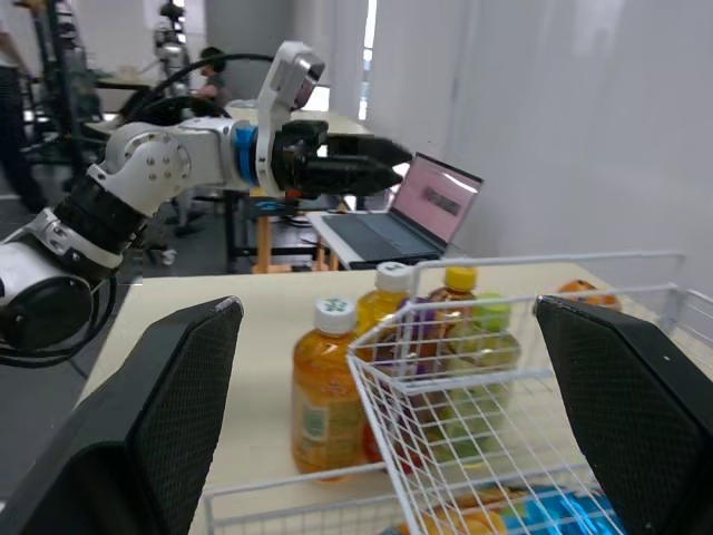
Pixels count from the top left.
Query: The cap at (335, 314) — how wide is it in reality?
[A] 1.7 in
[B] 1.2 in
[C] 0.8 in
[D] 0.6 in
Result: [B] 1.2 in
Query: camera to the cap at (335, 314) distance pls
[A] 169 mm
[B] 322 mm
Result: [B] 322 mm
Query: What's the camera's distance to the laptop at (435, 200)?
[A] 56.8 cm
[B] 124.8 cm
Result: [B] 124.8 cm
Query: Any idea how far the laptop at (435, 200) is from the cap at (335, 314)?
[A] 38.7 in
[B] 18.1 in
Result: [A] 38.7 in
